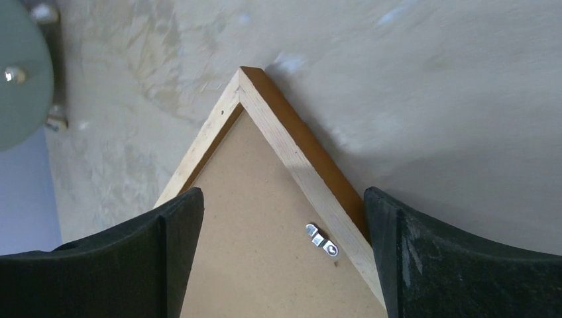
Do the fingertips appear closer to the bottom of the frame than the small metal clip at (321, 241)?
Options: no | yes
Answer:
no
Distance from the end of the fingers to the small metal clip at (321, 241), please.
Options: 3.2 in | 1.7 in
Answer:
1.7 in
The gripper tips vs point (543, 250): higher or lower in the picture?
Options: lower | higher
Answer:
higher
